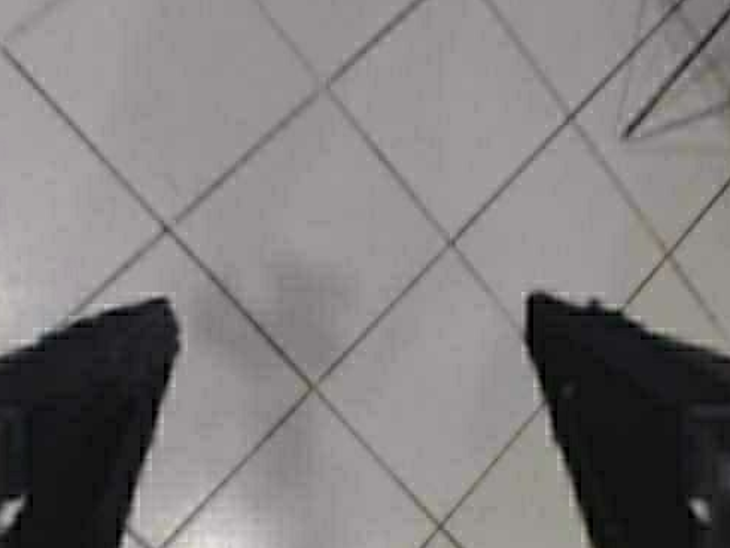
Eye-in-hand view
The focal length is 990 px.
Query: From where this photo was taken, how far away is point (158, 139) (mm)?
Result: ~1155 millimeters.
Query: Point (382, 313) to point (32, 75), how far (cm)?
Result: ~51.2 centimeters.
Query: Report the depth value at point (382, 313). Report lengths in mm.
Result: ~1290 millimeters.
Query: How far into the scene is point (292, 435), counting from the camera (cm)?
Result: ~124.1 centimeters.
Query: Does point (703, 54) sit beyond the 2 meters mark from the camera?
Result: No.
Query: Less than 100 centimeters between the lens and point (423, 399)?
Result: No.
